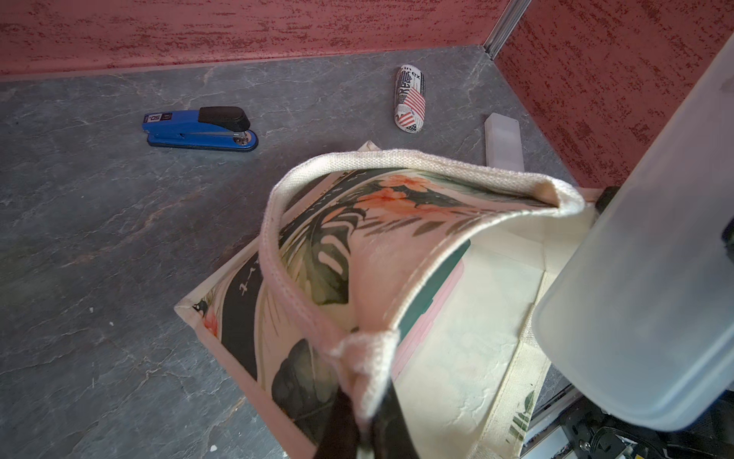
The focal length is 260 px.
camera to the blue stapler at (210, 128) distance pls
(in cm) 38.7 centimeters
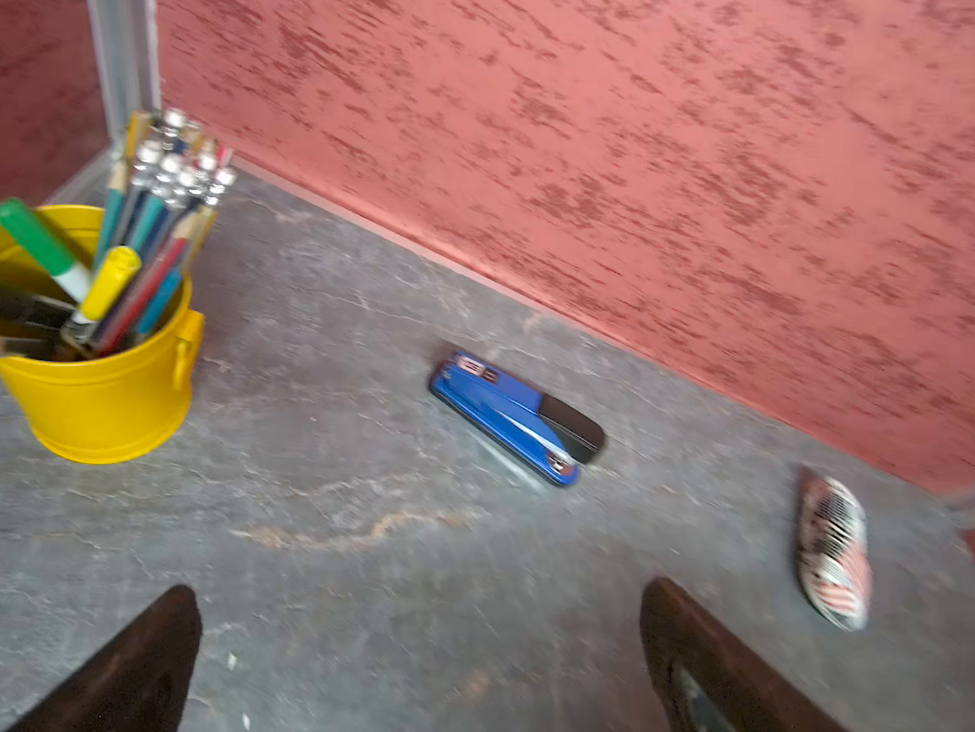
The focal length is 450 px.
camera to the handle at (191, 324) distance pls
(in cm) 24.1 centimeters
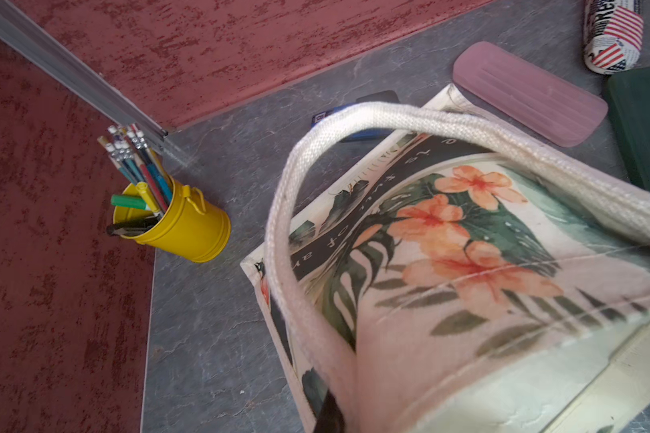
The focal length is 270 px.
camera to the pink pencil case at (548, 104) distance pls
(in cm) 37.7 centimeters
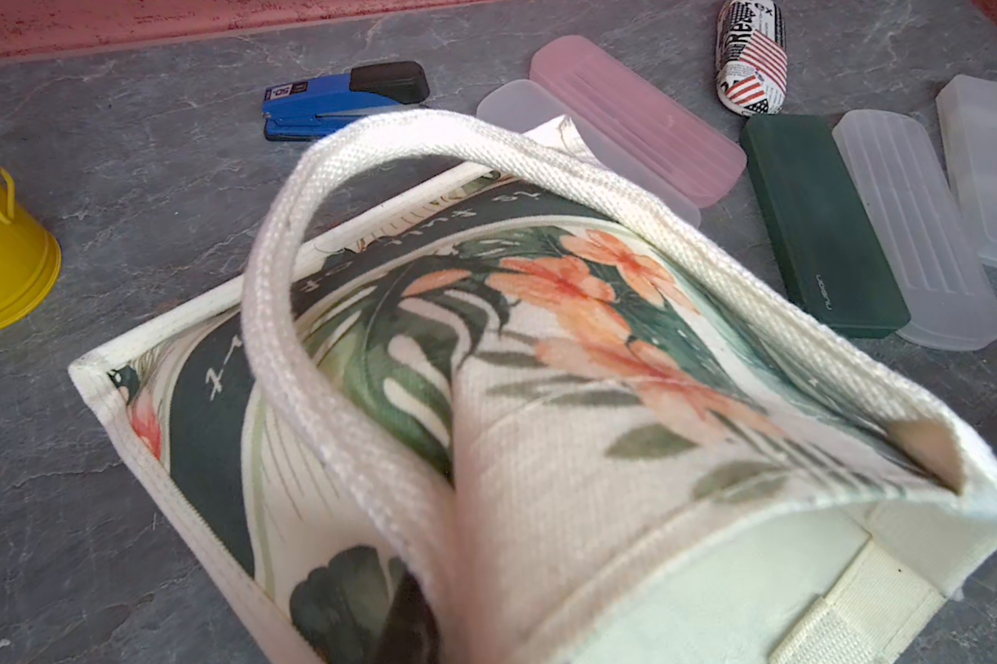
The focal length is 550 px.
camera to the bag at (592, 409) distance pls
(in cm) 8.2 centimeters
